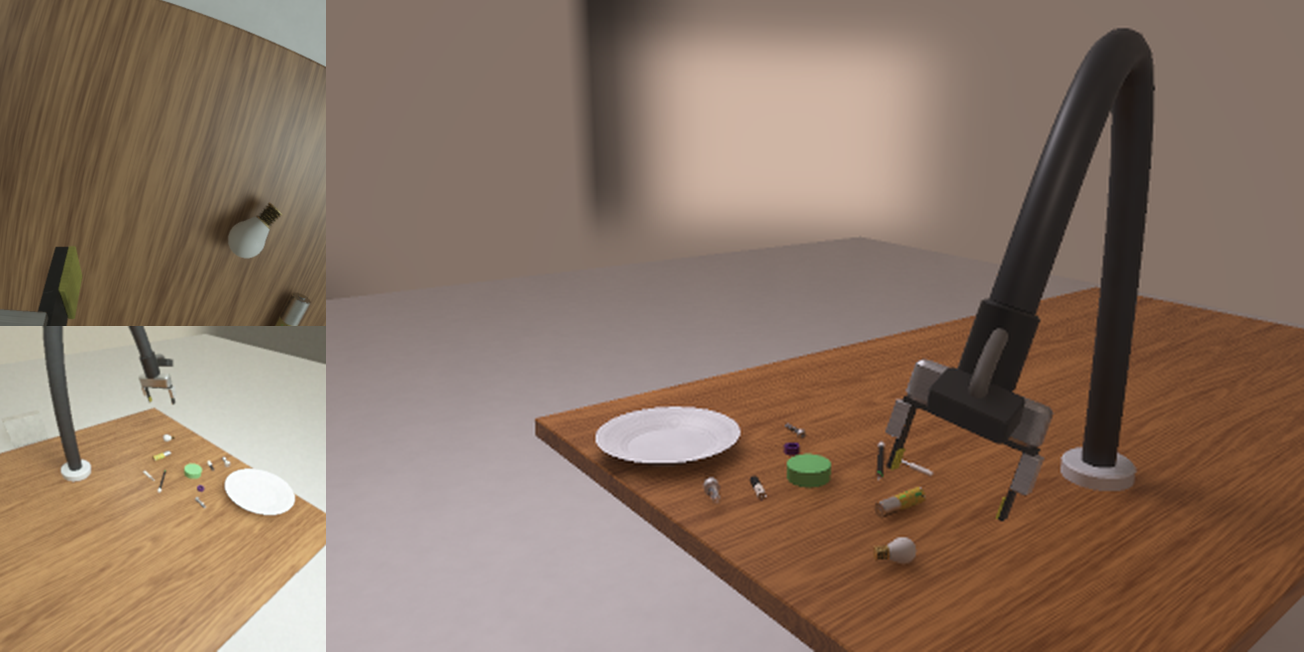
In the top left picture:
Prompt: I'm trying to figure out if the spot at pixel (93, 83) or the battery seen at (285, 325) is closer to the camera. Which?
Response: That would be the spot at pixel (93, 83).

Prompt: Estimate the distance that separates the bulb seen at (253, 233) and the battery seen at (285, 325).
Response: About 11.2 cm.

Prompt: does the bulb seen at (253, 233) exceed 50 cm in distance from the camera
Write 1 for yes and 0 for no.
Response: 0

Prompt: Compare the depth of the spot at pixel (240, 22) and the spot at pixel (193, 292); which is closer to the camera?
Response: Should be the spot at pixel (193, 292).

